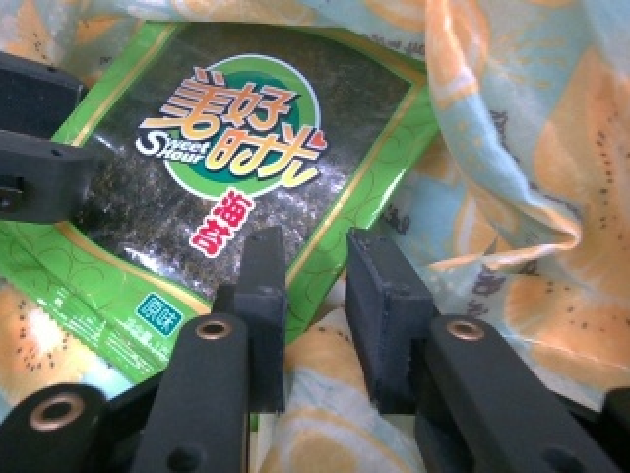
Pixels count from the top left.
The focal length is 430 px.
Input: Can you see whether the point at [172, 322] or the green seaweed snack packet at [215, 148] is farther from the camera? Tell me briefly.
Output: The green seaweed snack packet at [215, 148].
Input: How far does the green seaweed snack packet at [215, 148] sit from the point at [44, 225], in cm? Tell me briefly.
Output: roughly 5.1 cm
Input: Check: the point at [44, 225] nearer than 5.3 cm to camera?
Output: No
Input: Please give distance of the point at [314, 314] from the point at [290, 20]. Give it in cm. Tell me briefly.
Output: I get 8.7 cm.
